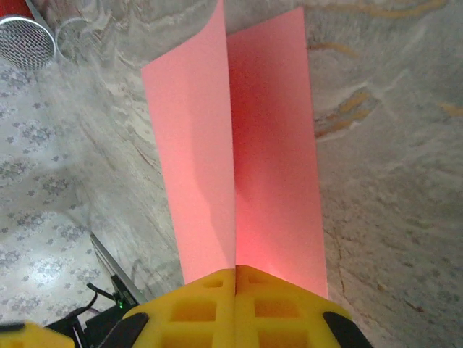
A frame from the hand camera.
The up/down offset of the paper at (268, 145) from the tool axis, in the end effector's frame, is 0.044 m up.
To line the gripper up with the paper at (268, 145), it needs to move 0.010 m to the right.
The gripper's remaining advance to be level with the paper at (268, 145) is 0.011 m.
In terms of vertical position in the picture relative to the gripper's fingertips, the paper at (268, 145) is further up.
